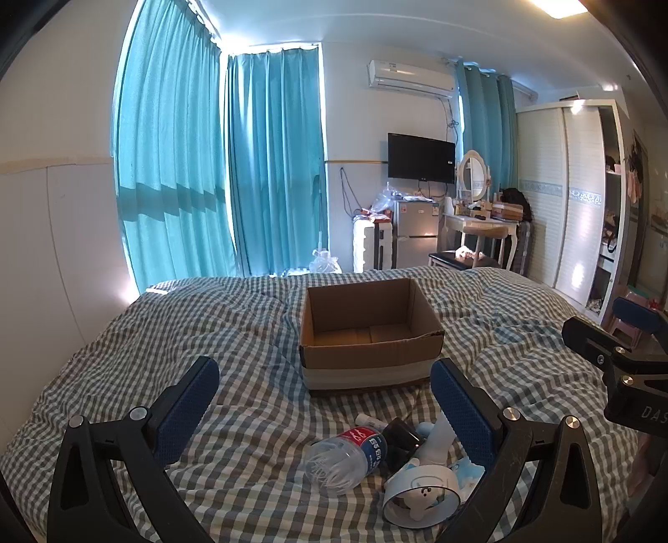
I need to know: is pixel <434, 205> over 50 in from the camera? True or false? True
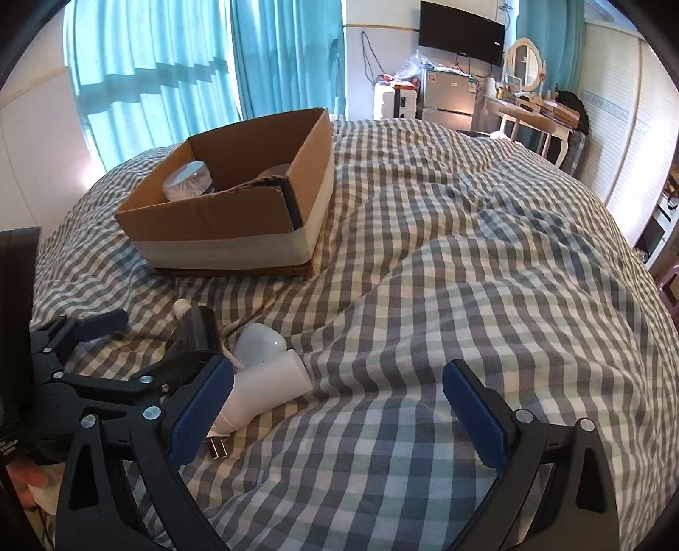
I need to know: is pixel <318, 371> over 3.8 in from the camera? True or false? True
